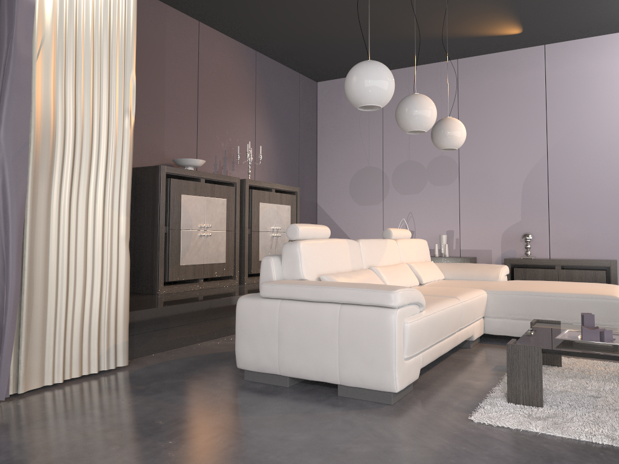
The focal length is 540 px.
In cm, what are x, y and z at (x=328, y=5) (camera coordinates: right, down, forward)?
(18, -192, 514)

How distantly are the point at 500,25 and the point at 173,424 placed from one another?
5.08 m

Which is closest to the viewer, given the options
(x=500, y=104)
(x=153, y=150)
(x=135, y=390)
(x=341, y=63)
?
(x=135, y=390)

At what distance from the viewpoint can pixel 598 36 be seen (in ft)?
19.3

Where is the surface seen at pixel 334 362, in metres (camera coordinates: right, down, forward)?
(0.12, 0.76, 2.59)

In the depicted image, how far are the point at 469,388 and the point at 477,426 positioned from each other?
58 cm

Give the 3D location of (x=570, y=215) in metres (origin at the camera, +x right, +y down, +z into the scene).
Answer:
(2.89, 0.11, 5.92)

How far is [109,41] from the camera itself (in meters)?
3.12

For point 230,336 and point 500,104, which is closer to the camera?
point 230,336

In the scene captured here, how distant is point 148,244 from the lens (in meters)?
4.50

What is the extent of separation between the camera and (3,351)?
2.35 m

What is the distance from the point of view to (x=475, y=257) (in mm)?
6305

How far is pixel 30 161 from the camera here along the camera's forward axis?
2657 millimetres

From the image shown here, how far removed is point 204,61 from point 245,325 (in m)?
3.53

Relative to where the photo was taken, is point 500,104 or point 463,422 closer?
point 463,422

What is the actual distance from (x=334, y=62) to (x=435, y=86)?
1.31 metres

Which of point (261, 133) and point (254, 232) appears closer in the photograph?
point (254, 232)

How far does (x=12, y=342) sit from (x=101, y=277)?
70cm

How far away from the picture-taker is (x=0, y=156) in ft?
7.94

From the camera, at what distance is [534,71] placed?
20.3 ft

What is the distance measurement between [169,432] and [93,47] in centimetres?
212

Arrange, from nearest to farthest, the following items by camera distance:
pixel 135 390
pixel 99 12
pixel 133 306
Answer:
pixel 135 390, pixel 99 12, pixel 133 306

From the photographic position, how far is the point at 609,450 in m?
1.95
